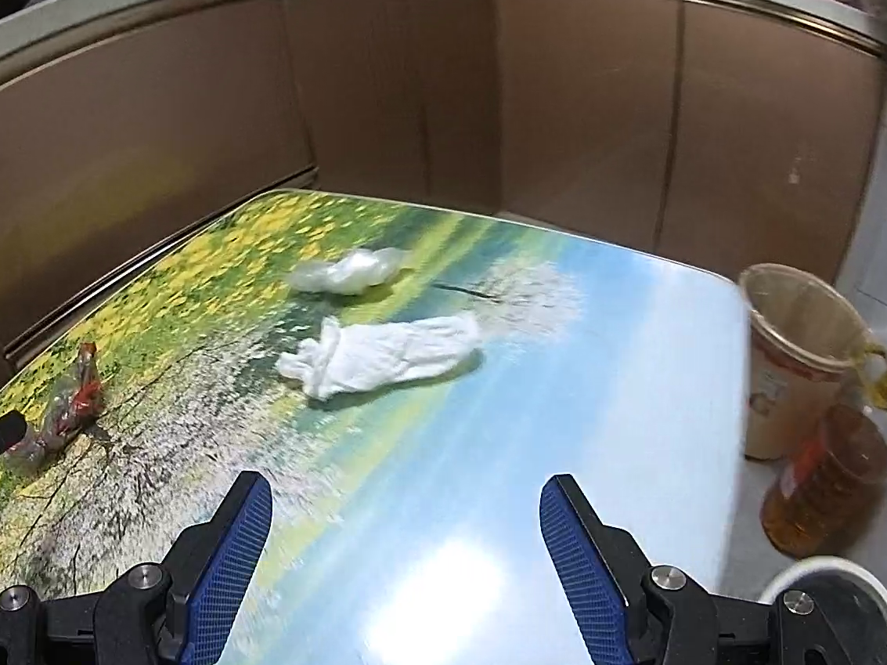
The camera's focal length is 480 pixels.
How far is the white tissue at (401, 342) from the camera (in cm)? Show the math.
Actual span ≈ 14.0 cm
Endpoints: (276, 368), (478, 327)
Apparent span = √((478 - 276)² + (368 - 327)²) = 206 px
Depth = focal length · actual span / apparent span = 480 · 14.0 / 206 = 32.6 cm
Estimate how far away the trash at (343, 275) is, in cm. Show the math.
Actual span ≈ 10.2 cm
Endpoints: (292, 288), (408, 259)
Apparent span = √((408 - 292)² + (288 - 259)²) = 120 px
Depth = focal length · actual span / apparent span = 480 · 10.2 / 120 = 40.8 cm
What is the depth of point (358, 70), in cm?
73.1
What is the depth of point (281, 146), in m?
0.688
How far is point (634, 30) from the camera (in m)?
0.749
